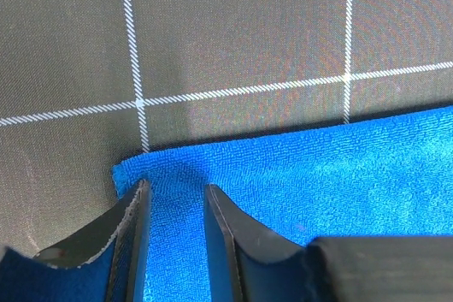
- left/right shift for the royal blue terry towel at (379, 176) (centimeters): 11 right
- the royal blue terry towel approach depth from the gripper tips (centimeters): 2
